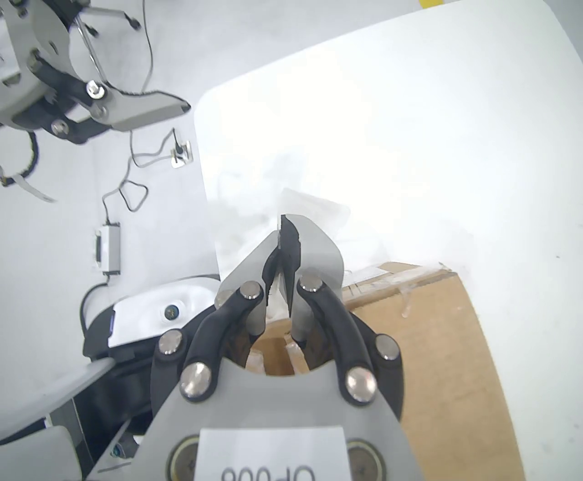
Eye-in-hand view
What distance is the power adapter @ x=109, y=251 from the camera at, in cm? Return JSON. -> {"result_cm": 112.2}
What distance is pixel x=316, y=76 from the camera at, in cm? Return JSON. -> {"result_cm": 32.4}
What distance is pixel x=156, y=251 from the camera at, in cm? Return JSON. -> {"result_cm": 110.7}
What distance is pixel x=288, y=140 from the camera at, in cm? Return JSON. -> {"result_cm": 33.1}
